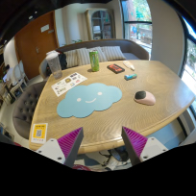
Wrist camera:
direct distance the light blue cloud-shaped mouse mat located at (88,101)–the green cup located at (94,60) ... 29 cm
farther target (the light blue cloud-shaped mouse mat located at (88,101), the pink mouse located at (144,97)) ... the light blue cloud-shaped mouse mat
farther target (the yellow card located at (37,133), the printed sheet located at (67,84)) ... the printed sheet
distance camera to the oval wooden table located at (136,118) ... 29 cm
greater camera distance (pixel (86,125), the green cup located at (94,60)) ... the green cup located at (94,60)
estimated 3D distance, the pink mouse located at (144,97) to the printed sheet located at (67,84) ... 44 cm
